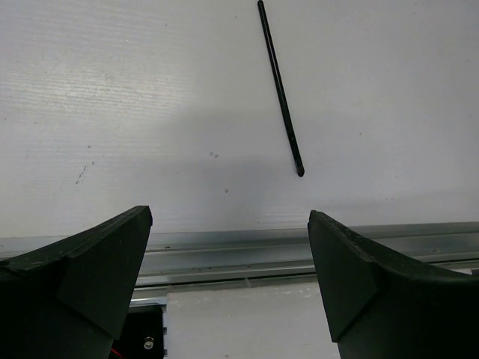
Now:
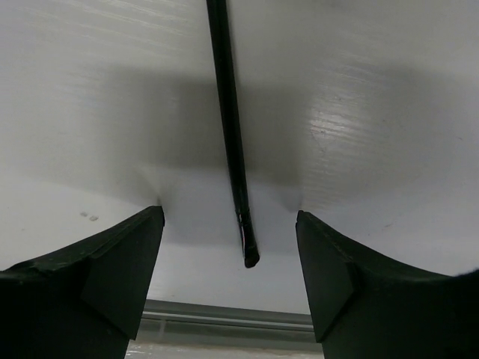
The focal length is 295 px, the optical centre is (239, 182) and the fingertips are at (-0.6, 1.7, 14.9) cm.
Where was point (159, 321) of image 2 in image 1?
[243, 280]
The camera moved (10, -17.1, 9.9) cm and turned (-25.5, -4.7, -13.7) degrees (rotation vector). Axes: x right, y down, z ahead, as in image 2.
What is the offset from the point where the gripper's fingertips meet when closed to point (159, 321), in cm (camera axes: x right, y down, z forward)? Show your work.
Match in image 1: (243, 280)
Lens distortion: small
Without the rotation = (243, 280) rotated by (25.5, 4.7, 13.7) degrees = (260, 147)
Disparity in y = 147 - 321 = -174 px
Pixels from centre = 147 - 182 = -35 px
Depth = (focal length · move down - pixels from centre · move ahead) / disparity = (295 · (-17.1) - (-35) · 9.9) / (-174) = (-5044.5 - (-346.5)) / (-174) = -4698 / (-174) = 27.0 cm
Right of the camera ≈ -7.4 cm
Down from the camera ≈ 12.9 cm
From the fingertips = (right, down, depth) - fingertips = (-7.4, 12.9, 27.0) - (-0.6, 1.7, 14.9) = (-6.8, 11.2, 12.1) cm
Between the fingers? no
